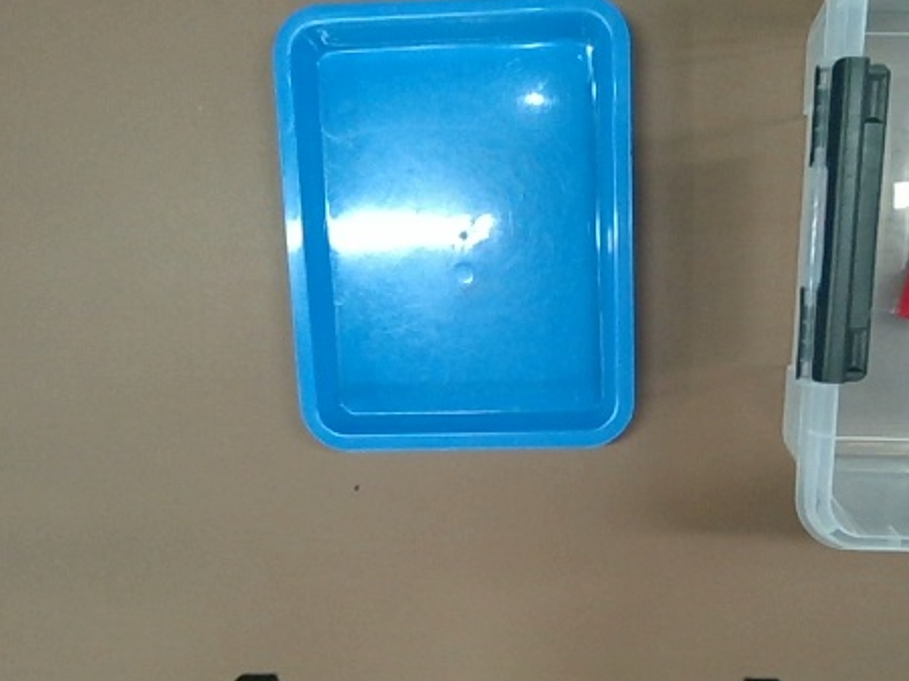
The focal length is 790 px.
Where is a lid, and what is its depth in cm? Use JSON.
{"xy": [457, 128], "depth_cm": 60.3}
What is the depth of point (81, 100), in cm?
61.2
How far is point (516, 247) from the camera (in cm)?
61.7
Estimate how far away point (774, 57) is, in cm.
58.4
